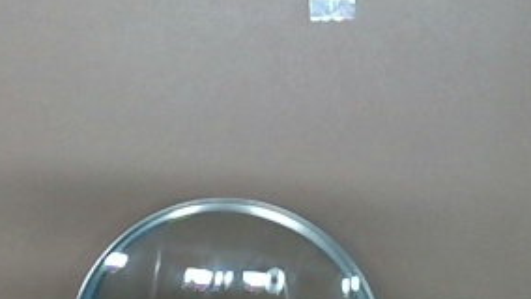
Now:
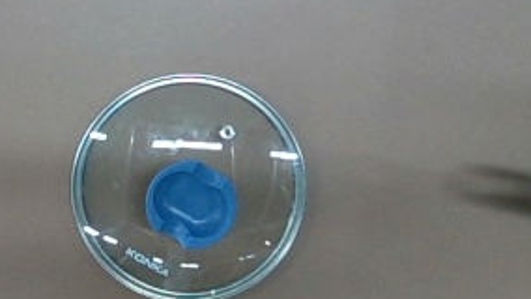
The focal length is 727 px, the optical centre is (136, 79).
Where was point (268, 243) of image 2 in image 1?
out of view
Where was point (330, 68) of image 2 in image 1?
[414, 189]
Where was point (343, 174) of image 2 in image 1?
out of view
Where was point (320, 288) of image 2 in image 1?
out of view
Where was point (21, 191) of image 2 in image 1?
out of view
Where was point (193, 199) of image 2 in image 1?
out of view
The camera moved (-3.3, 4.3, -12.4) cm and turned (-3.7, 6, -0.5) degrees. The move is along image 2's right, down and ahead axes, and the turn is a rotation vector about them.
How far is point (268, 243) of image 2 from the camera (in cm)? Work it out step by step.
In image 1: out of view, so can't triangulate
Depth by eye ≈ 54.3 cm
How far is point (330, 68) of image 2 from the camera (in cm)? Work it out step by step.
In image 1: (414, 189)
Lens distortion: small
Corrected for the turn = (414, 189) rotated by (3.7, -6, 0.5) degrees = (327, 140)
Parallax in y = 140 - 68 = 72 px
Pixels from centre = 140 - 79 = 61 px
Depth = (focal length * move down - pixels from centre * move ahead) / parallax = (727 * 4.3 - 61 * (-12.4)) / 72 = (3126.1 - (-756.4)) / 72 = 3882.5 / 72 = 53.9 cm
